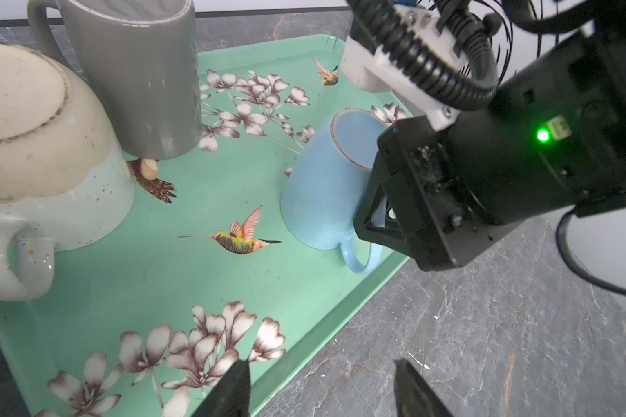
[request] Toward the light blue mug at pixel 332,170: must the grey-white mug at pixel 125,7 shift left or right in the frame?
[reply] Right
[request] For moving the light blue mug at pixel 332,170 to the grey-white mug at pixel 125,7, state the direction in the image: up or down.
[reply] Up
